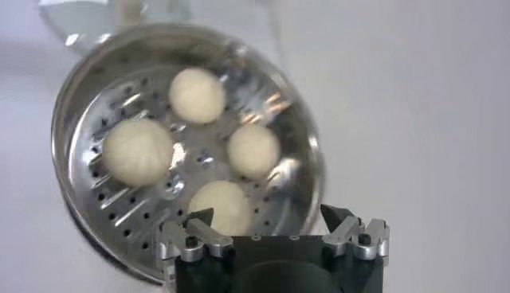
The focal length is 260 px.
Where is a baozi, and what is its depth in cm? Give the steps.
Position in the image: (197, 95)
Edge pixels: (170, 86), (225, 105)
Size in the image = sqrt((225 - 170)^2 + (105 - 86)^2) = 58 px
Physical size: about 7.5 cm
Distance from the camera = focal length * physical size / size in the image = 260 * 7.5 / 58 = 33.6 cm
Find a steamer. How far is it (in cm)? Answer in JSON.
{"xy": [58, 142], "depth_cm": 21.3}
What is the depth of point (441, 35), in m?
0.443
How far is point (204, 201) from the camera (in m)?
0.298
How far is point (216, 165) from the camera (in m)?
0.356
